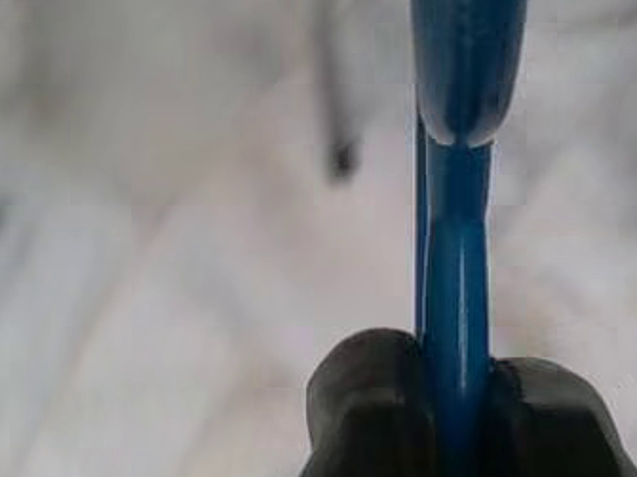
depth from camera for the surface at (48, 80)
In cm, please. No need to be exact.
The camera is 87 centimeters from the surface at (48, 80).
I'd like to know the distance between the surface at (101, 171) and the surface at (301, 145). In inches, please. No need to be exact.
Straight line: 8 inches.
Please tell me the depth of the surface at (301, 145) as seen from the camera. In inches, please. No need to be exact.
About 31 inches from the camera.
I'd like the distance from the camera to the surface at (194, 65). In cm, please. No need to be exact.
Roughly 85 centimeters.
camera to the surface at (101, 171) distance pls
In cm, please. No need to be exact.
About 84 centimeters.
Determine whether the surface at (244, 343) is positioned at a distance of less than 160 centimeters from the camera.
yes
